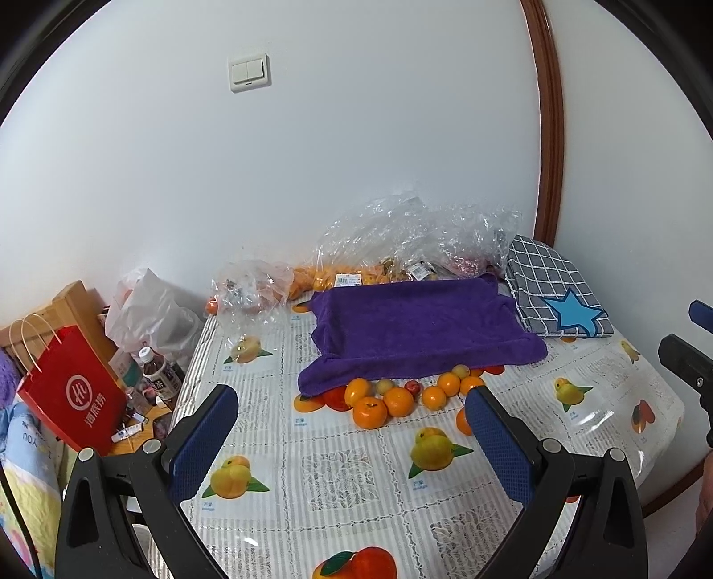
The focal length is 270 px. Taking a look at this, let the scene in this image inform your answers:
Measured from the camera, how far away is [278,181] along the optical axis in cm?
56.2

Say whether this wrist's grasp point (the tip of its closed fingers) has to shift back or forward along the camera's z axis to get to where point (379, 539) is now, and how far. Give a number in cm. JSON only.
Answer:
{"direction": "forward", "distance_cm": 7.4}

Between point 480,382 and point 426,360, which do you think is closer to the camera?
point 480,382

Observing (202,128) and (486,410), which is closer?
(486,410)

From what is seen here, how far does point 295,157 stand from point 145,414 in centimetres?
73.2

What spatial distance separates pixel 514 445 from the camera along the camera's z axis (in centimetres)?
6.7

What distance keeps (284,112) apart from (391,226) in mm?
368

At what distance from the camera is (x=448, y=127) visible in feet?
1.782

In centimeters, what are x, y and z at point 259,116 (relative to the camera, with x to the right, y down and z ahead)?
(-20.7, -42.2, 47.0)

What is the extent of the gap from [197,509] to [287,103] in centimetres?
73.3

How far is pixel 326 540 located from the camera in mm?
207

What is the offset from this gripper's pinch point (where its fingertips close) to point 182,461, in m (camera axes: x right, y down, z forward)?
(-0.050, 0.011, -0.070)

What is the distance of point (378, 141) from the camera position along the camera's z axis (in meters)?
0.547

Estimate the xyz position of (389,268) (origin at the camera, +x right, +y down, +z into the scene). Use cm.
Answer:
(8.3, -9.1, 61.4)

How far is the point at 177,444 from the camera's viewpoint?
6.4 centimetres

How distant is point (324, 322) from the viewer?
45.9cm

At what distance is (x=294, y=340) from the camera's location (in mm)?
482

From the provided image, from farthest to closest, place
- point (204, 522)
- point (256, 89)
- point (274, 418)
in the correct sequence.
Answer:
point (256, 89) > point (274, 418) > point (204, 522)

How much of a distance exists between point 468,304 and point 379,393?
0.283m

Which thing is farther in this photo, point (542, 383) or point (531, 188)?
point (531, 188)

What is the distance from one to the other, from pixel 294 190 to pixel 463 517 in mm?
664

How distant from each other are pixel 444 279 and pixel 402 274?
93 mm

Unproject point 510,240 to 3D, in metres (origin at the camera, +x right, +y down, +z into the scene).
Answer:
(0.360, -0.154, 0.538)

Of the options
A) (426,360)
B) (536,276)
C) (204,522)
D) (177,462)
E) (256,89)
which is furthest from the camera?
(536,276)

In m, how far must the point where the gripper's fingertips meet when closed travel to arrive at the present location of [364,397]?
0.219

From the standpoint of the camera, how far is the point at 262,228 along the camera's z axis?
612 mm

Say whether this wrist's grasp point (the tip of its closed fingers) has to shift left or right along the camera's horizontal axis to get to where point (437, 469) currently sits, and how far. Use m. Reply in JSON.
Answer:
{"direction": "right", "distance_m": 0.098}
